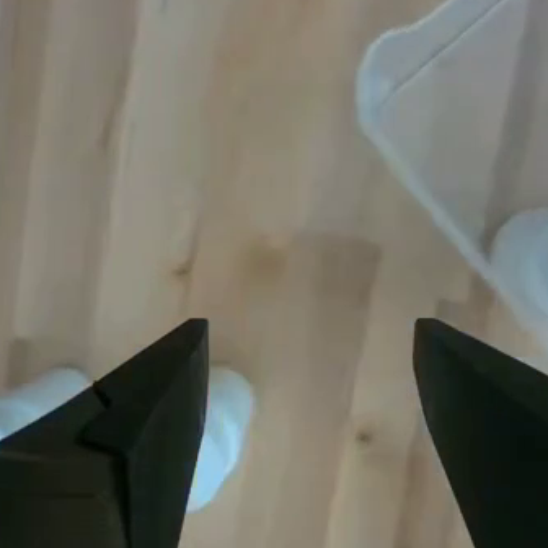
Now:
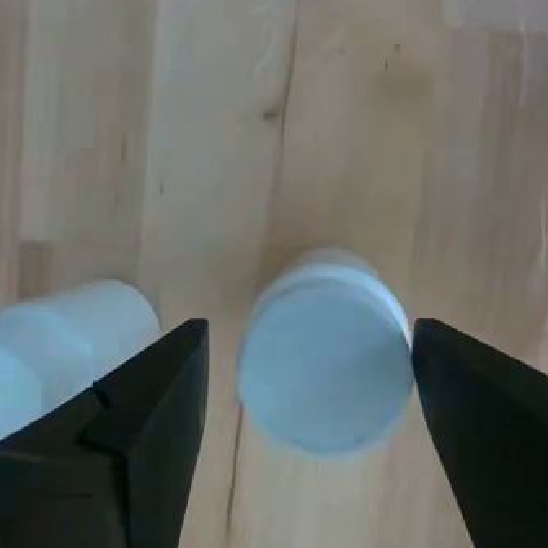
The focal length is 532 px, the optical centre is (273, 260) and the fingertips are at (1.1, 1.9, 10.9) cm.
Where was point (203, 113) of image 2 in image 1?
[136, 266]
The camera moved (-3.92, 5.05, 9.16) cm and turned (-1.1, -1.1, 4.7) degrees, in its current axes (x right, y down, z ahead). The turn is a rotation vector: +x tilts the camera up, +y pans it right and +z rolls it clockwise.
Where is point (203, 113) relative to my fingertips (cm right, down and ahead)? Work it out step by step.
In image 1: (136, 266)
Lens distortion: small
Without the rotation = (136, 266) rotated by (1.1, 1.1, -4.7) degrees = (147, 267)
Shift in y = 267 − 113 = 154 px
Pixels from centre = 267 − 260 = 7 px
Depth = (focal length × move down − pixels from centre × move ahead) / shift = (532 × 5.05 − 7 × 9.16) / 154 = (2686.6 − 64.12) / 154 = 2622.48 / 154 = 17.0 cm
Right of the camera = (x − centre x) × depth / focal length = (203 − 273) × 17.0 / 532 = -2.2 cm
Down from the camera = (y − centre y) × depth / focal length = (113 − 260) × 17.0 / 532 = -4.7 cm
From the fingertips = (right, down, depth) − fingertips = (-2.2, -4.7, 17.0) − (1.1, 1.9, 10.9) = (-3.3, -6.6, 6.1) cm
Would the fingertips close on that exact spot? no
